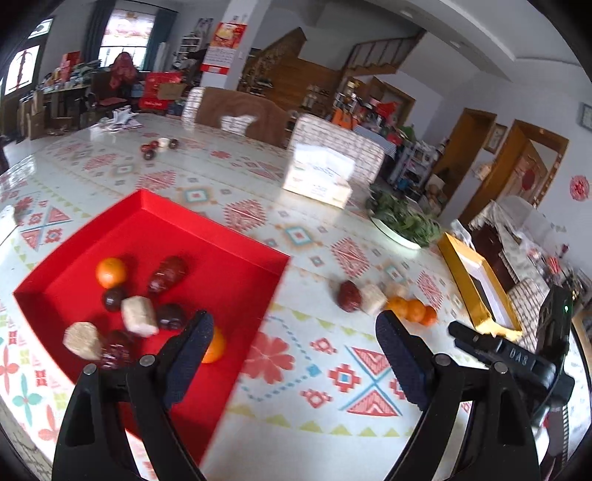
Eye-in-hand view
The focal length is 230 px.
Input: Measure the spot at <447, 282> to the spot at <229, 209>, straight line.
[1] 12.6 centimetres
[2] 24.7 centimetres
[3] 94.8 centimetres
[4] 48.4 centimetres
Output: 4
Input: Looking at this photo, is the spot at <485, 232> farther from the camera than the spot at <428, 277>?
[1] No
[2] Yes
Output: 2
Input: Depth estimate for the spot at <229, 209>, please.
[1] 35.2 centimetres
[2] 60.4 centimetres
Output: 1
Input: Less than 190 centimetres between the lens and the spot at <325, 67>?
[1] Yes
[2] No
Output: 2
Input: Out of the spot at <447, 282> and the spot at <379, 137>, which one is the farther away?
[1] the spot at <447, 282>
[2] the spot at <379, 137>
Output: 2
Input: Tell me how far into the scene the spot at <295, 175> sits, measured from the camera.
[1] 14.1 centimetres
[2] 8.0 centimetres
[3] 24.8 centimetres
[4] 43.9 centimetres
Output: 4
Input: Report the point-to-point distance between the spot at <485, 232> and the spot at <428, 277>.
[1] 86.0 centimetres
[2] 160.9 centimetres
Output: 2
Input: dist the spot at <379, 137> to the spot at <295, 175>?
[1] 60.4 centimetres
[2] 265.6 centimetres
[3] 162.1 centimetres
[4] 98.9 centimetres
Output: 2
